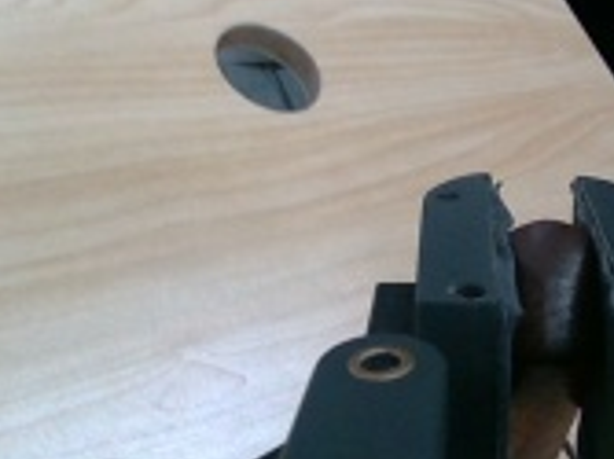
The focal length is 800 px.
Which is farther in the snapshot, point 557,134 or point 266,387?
point 557,134

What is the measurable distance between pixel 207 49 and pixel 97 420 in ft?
0.565

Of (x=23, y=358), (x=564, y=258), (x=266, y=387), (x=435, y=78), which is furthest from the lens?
(x=435, y=78)

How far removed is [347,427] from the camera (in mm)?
67

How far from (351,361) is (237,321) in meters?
0.225

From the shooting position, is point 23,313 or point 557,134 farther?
point 557,134

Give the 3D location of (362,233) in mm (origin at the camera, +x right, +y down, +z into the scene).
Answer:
(24, 2, 343)

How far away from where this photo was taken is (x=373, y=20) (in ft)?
1.393

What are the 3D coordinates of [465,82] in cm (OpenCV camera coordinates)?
(8.5, -8.0, 42.7)

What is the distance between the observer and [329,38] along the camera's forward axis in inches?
15.81

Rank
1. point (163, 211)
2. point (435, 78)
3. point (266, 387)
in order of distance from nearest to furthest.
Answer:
point (266, 387) → point (163, 211) → point (435, 78)

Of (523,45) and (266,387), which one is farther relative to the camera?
(523,45)

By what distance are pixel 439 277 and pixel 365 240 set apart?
0.255m

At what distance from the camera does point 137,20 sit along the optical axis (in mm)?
357

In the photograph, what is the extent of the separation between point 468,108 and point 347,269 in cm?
13.9

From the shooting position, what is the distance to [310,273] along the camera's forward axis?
12.64 inches

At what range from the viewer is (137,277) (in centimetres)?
29.3

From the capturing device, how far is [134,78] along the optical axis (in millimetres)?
340

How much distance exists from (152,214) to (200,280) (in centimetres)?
3.0

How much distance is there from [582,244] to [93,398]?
20.0 centimetres

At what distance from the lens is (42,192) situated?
29.7cm

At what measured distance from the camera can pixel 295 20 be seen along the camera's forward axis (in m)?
0.399

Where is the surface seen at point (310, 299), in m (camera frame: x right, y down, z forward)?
(0.002, 0.027, 0.315)
